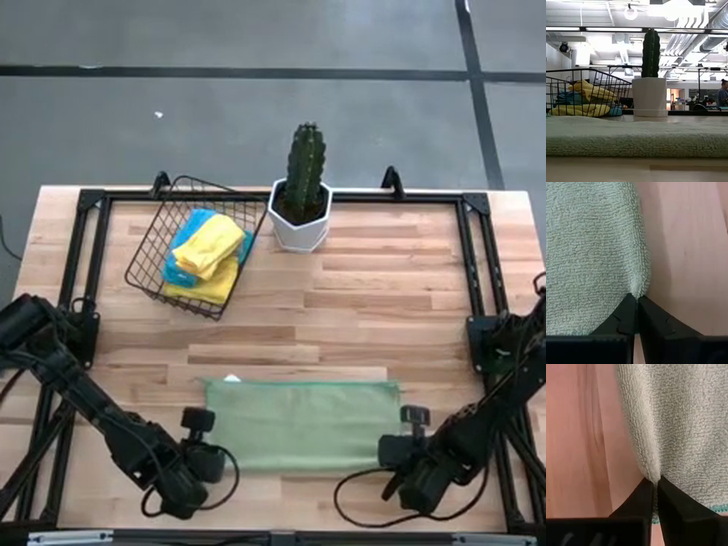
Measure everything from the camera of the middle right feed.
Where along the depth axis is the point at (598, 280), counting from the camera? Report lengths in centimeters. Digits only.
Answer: 10.5
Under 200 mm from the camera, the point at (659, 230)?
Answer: Yes.
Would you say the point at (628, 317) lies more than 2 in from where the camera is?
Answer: Yes.
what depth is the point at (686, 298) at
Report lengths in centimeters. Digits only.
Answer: 10.6
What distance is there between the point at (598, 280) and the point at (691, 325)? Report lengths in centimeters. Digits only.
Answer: 6.6
